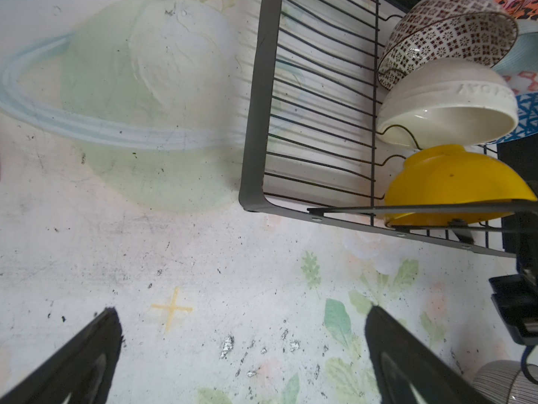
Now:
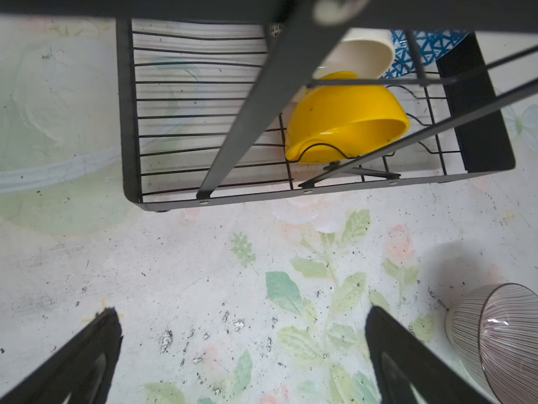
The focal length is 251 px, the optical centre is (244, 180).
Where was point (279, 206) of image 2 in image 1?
[349, 236]
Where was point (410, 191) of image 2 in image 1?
[452, 253]
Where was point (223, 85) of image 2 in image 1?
[323, 102]
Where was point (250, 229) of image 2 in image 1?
[321, 251]
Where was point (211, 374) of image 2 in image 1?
[262, 390]
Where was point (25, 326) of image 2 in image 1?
[92, 297]
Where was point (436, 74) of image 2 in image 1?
[491, 152]
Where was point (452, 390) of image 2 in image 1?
on the gripper
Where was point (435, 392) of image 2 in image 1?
on the gripper
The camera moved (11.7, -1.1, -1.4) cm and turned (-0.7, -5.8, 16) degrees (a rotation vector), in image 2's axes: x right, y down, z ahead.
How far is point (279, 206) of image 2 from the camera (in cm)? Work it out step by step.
In image 1: (349, 236)
Lens distortion: small
With the camera's turn undone = (349, 236) rotated by (0.7, 5.8, -16) degrees = (392, 199)
Parallax in x = 392 − 279 = 113 px
Pixels from centre = 392 − 244 = 148 px
Depth = (focal length × move right − pixels from centre × move ahead) / parallax = (251 × 11.7 − 148 × (-1.4)) / 113 = (2936.7 − (-207.2)) / 113 = 3143.9 / 113 = 27.8 cm
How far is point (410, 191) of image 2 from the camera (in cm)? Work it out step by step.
In image 1: (452, 253)
Lens distortion: small
With the camera's turn undone = (452, 253) rotated by (0.7, 5.8, -16) degrees = (512, 187)
Parallax in x = 512 − 410 = 102 px
Pixels from centre = 512 − 244 = 268 px
Depth = (focal length × move right − pixels from centre × move ahead) / parallax = (251 × 11.7 − 268 × (-1.4)) / 102 = (2936.7 − (-375.2)) / 102 = 3311.9 / 102 = 32.5 cm
